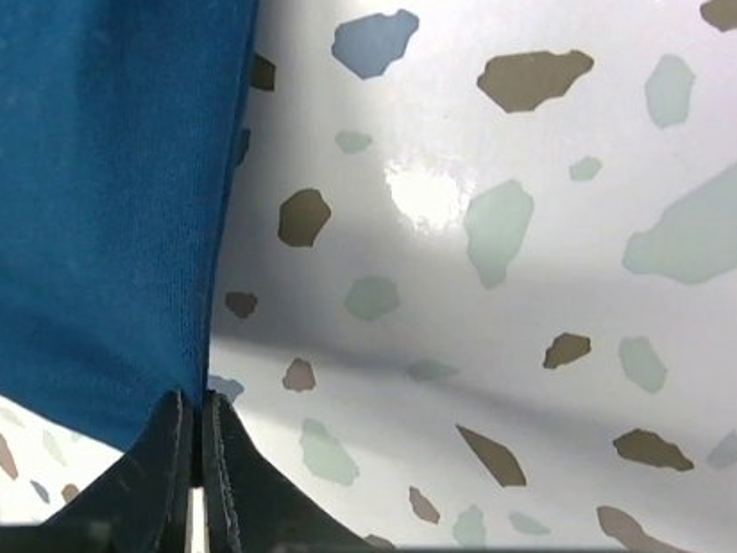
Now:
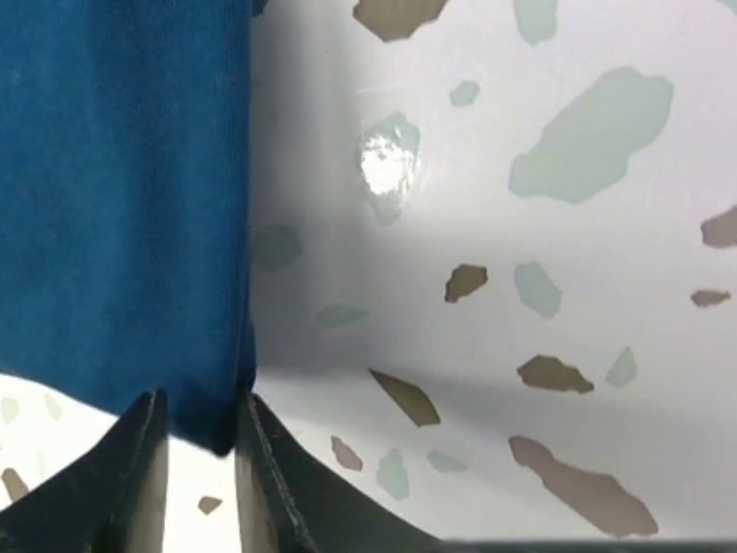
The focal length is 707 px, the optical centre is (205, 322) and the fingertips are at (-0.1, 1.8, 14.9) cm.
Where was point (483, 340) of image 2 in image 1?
[580, 409]
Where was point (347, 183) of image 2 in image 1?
[452, 243]
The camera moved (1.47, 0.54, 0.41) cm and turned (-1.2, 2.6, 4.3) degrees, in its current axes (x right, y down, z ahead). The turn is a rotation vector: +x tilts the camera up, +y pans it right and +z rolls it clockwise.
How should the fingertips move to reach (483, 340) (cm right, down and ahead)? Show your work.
Same point in image 1: (580, 409)
Lens distortion: small
Without the rotation = (580, 409) rotated by (1.2, -2.6, -4.3) degrees = (544, 366)
Shift in x = 544 − 483 = 61 px
Pixels from centre = 544 − 205 = 339 px
Depth = (focal length × move right − pixels from centre × move ahead) / shift = (707 × 1.47 − 339 × 0.41) / 61 = (1039.29 − 138.99) / 61 = 900.3 / 61 = 14.8 cm
Right of the camera = (x − centre x) × depth / focal length = (483 − 205) × 14.8 / 707 = 5.8 cm
Down from the camera = (y − centre y) × depth / focal length = (340 − 322) × 14.8 / 707 = 0.4 cm
Offset = (right, down, depth) − fingertips = (5.8, 0.4, 14.8) − (-0.1, 1.8, 14.9) = (5.9, -1.4, -0.1) cm
Between the fingers? no
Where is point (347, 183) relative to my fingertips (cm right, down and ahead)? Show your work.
Same point in image 1: (452, 243)
Lens distortion: small
Without the rotation = (452, 243) rotated by (1.2, -2.6, -4.3) degrees = (410, 212)
Shift in x = 410 − 347 = 63 px
Pixels from centre = 410 − 205 = 205 px
Depth = (focal length × move right − pixels from centre × move ahead) / shift = (707 × 1.47 − 205 × 0.41) / 63 = (1039.29 − 84.05) / 63 = 955.24 / 63 = 15.2 cm
Right of the camera = (x − centre x) × depth / focal length = (347 − 205) × 15.2 / 707 = 3.1 cm
Down from the camera = (y − centre y) × depth / focal length = (183 − 322) × 15.2 / 707 = -3.0 cm
Offset = (right, down, depth) − fingertips = (3.1, -3.0, 15.2) − (-0.1, 1.8, 14.9) = (3.2, -4.8, 0.3) cm
Between the fingers? no
